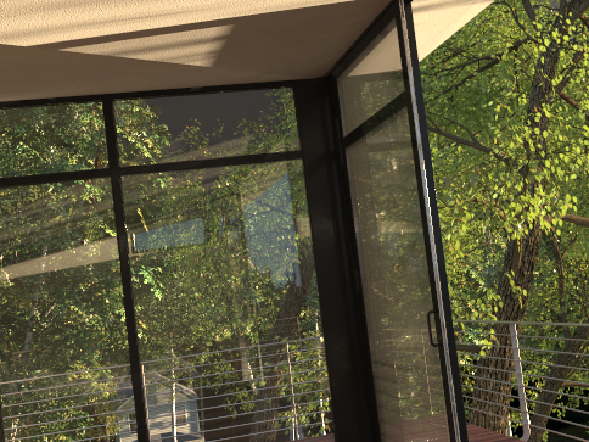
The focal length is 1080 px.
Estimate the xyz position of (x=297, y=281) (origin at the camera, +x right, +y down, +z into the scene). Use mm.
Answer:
(24, 377, 6774)

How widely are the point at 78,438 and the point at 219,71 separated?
91.1 inches

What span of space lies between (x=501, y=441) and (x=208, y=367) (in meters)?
1.99

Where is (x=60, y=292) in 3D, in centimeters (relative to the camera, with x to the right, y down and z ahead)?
(-136, 41, 656)

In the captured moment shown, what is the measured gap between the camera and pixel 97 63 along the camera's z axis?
5067 mm

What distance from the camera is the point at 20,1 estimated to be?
368 cm

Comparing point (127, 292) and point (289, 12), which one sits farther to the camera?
point (127, 292)

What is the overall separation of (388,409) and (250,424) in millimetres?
943

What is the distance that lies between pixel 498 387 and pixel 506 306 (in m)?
0.79

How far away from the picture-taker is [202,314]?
667cm

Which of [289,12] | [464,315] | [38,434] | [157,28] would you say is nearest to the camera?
[157,28]

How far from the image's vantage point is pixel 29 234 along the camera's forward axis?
656cm

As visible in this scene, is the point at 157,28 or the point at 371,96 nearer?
the point at 157,28

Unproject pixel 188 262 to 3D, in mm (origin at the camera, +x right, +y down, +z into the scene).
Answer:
(-636, 248, 6684)

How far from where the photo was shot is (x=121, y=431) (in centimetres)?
655

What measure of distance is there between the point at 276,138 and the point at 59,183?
4.34ft

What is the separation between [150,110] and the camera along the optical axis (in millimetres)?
6719

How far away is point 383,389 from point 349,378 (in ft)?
1.79

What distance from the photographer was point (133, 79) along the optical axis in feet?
19.5

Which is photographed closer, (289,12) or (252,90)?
(289,12)

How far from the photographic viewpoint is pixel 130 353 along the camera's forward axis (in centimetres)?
658

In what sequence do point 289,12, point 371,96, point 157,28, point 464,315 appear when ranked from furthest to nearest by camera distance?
point 464,315 → point 371,96 → point 289,12 → point 157,28

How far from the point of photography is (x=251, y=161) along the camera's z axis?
22.2 feet
